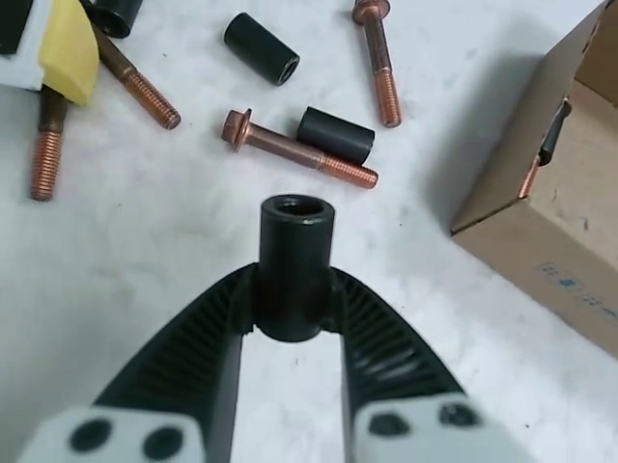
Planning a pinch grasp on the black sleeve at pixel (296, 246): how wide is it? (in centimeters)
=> About 2.0 cm, judging by the image.
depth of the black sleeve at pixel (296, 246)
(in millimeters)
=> About 113 mm.
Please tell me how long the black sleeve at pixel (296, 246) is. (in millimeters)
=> I make the black sleeve at pixel (296, 246) about 42 mm.
